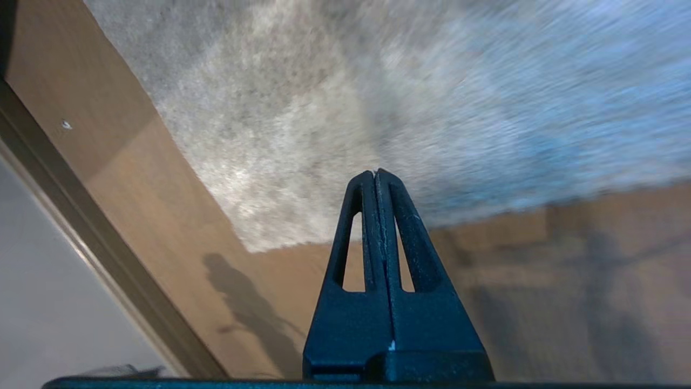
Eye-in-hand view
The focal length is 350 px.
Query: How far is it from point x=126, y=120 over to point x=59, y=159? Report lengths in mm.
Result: around 302 mm
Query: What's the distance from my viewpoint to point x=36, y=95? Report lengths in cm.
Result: around 55.2 cm
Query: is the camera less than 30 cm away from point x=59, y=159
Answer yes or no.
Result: no
